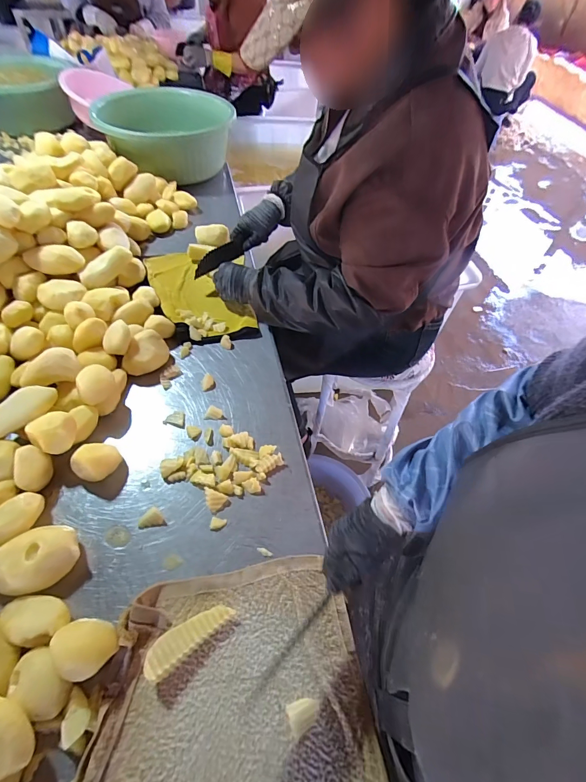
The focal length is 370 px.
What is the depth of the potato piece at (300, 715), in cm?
41.2
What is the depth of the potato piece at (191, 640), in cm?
44.0
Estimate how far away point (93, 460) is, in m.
0.547
